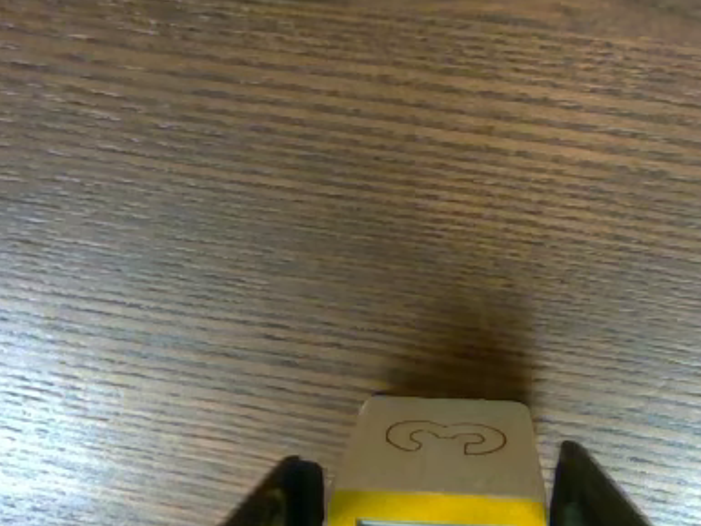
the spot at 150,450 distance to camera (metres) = 0.12
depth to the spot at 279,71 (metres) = 0.10
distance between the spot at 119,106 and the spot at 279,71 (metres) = 0.03
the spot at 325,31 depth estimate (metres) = 0.10
